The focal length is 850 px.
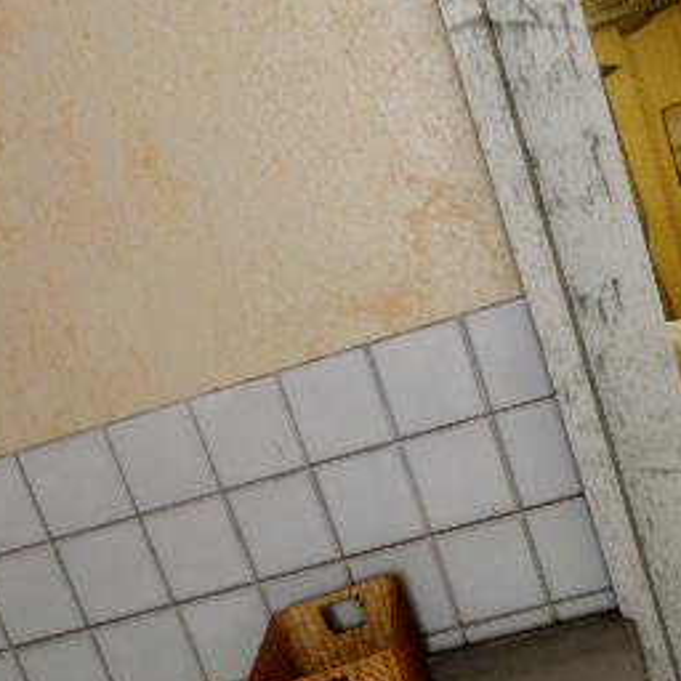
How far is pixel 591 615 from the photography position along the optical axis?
147 cm

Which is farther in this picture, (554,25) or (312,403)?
(312,403)

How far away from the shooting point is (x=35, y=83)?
1.59 m

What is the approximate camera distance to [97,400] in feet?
5.40

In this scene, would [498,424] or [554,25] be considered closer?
[554,25]

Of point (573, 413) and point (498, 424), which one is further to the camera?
point (498, 424)

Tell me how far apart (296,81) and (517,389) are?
63cm

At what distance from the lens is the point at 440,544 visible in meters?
1.52

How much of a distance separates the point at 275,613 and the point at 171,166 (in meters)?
0.79

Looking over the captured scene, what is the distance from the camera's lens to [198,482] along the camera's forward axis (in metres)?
1.62

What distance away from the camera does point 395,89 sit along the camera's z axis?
1441 mm

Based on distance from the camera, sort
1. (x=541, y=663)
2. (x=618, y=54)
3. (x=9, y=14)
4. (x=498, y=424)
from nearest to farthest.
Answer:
(x=541, y=663), (x=498, y=424), (x=9, y=14), (x=618, y=54)

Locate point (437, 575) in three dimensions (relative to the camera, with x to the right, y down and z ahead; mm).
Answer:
(185, 439, 1532)

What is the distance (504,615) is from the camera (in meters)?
1.51

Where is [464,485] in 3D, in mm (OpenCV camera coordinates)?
(229, 264, 1498)

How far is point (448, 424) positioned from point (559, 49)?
0.65m

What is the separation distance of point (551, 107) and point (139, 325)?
81 centimetres

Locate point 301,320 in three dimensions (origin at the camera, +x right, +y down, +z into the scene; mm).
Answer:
(-56, -29, 1531)

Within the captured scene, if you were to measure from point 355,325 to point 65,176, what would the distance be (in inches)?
22.2

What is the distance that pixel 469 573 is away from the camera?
152cm

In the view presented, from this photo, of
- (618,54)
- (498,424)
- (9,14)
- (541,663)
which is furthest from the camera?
(618,54)

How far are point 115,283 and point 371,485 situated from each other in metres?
0.58

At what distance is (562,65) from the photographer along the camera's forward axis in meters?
1.37
